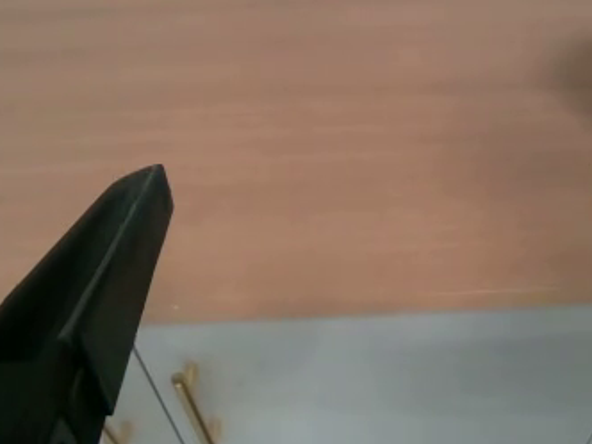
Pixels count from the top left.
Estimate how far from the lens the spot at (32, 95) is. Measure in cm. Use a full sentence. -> From where the picture was taken, the spot at (32, 95) is about 60.2 centimeters away.
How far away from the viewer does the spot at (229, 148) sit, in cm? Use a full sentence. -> In camera coordinates, the spot at (229, 148) has a depth of 51.1 centimeters.
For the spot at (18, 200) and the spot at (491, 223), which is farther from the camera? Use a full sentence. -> When the spot at (18, 200) and the spot at (491, 223) are compared by camera distance, the farther is the spot at (18, 200).
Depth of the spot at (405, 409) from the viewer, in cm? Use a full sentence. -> Looking through the camera, the spot at (405, 409) is about 50.9 centimeters away.
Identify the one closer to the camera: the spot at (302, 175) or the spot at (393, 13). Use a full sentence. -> For the spot at (302, 175) versus the spot at (393, 13), closer to the camera is the spot at (302, 175).
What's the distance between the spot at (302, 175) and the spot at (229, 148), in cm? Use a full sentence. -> The direct distance between the spot at (302, 175) and the spot at (229, 148) works out to 7.6 centimeters.
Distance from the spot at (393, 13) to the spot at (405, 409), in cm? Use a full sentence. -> Between the spot at (405, 409) and the spot at (393, 13), the distance is 44.7 centimeters.
